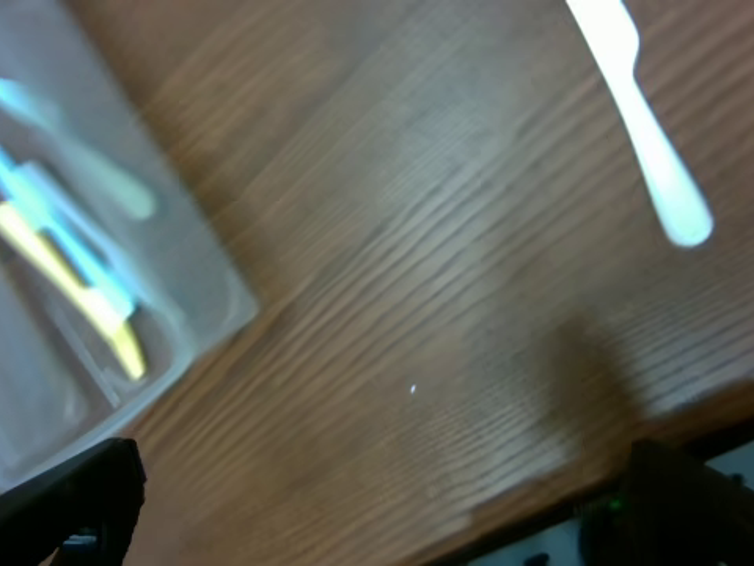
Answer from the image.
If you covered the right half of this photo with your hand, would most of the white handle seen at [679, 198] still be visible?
no
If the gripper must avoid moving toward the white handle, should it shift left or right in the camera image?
left
